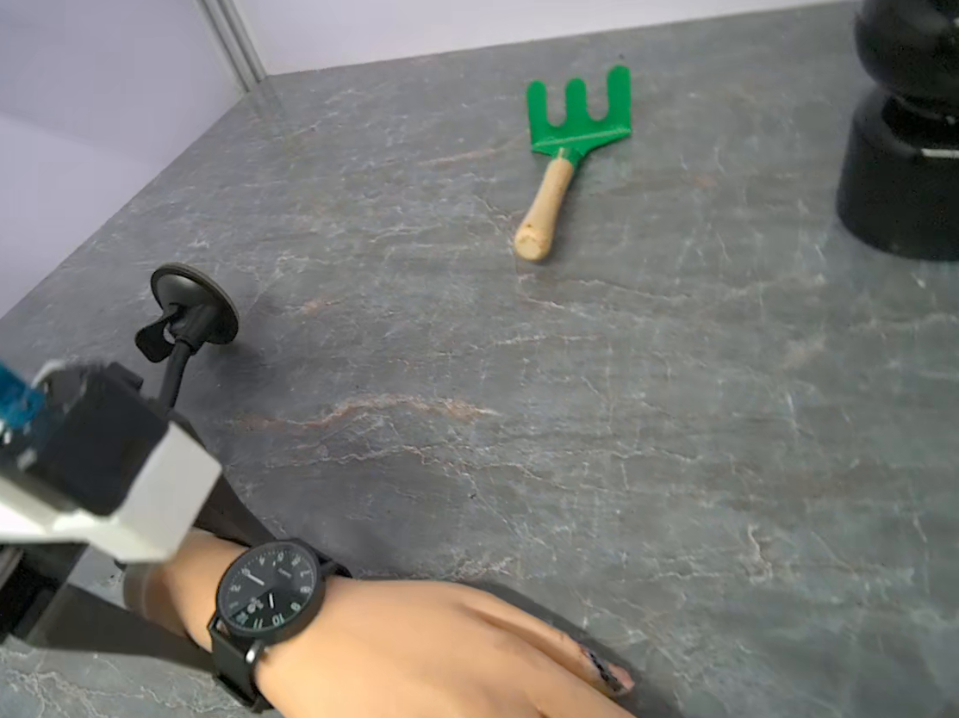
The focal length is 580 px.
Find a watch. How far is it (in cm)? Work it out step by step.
Location: (272, 584)
Opposite edges: (217, 589), (294, 635)
Span in pixels = sqrt((294 - 217)**2 + (635 - 589)**2) = 90 px
Actual span ~ 3.5 cm
Distance = focal length * actual span / span in pixels = 580 * 3.5 / 90 = 22.6 cm
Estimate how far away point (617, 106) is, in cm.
40.4
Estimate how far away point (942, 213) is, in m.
0.249
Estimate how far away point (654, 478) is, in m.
0.253
